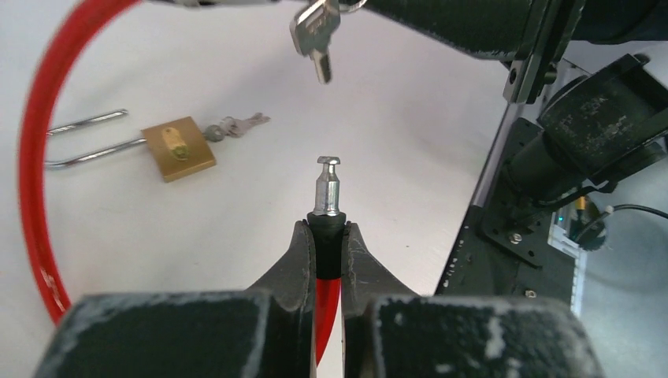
Query: Please identify which of the point at x=470, y=19 and the small brass padlock at x=177, y=148 is nearest the camera.
Result: The point at x=470, y=19 sits closer.
Query: Could you check if the point at x=217, y=146 is closer to the camera than 500 mm?
Result: Yep.
Query: Where along the depth axis is the point at x=420, y=228, counting from the camera in millimeters?
Result: About 328 mm.
Query: Is the gap between the camera and the point at x=499, y=227 smaller than 200 mm?
Result: Nope.
Query: Estimate, in the real 3D scene, the distance from the small brass padlock at x=177, y=148 to the point at x=573, y=171. Answer in millimeters.
Result: About 359 mm, straight-line.
